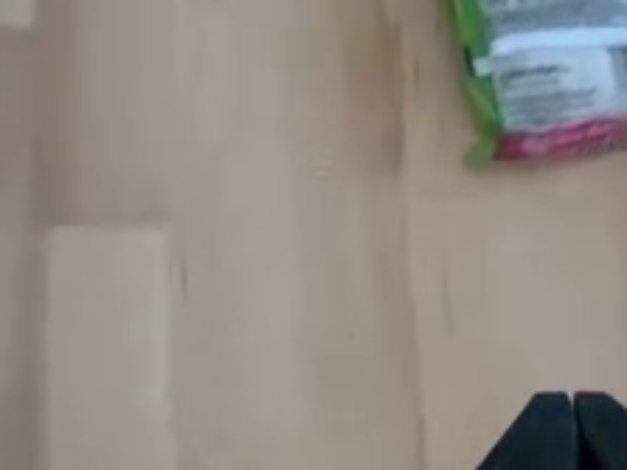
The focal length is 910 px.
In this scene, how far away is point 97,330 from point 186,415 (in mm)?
44

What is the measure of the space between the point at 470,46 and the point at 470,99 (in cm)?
2.6

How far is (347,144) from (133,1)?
0.10m

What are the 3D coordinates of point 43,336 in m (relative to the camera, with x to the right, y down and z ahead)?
(-0.091, 0.036, 0.341)

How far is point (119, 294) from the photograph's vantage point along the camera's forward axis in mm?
349

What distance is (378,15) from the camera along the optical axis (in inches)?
15.64

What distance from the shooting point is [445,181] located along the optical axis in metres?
0.38

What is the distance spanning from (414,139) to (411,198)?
0.086 feet

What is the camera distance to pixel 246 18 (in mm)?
388

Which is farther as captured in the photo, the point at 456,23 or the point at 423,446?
the point at 456,23

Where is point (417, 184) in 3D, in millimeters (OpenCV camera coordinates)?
(44, -21, 378)

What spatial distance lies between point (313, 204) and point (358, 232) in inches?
0.82

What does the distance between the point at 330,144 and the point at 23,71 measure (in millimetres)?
116

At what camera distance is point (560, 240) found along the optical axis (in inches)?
14.95

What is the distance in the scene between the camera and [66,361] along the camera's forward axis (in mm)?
340

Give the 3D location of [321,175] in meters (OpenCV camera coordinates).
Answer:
(0.005, -0.023, 0.373)

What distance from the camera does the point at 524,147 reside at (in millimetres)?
371

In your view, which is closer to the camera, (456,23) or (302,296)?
(302,296)

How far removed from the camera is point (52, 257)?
350mm

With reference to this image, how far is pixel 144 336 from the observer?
345 millimetres
